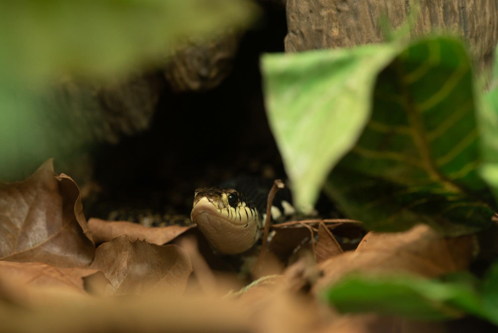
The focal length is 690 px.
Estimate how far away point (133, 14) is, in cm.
22.3
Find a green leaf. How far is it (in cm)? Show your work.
Location: (318, 108)
Endpoints: (294, 203), (342, 50)
Apparent span = sqrt((342 - 294)^2 + (203 - 50)^2) = 160 px
Actual span ≈ 5.6 cm
Depth = focal length * actual span / apparent span = 690 * 5.6 / 160 = 24.1 cm
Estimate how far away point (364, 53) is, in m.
0.241
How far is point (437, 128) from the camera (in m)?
0.260
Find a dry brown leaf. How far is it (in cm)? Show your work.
Location: (401, 255)
Endpoints: (319, 264), (473, 247)
Apparent span = sqrt((473 - 319)^2 + (264 - 247)^2) = 155 px
Actual span ≈ 6.3 cm
Depth = focal length * actual span / apparent span = 690 * 6.3 / 155 = 28.0 cm
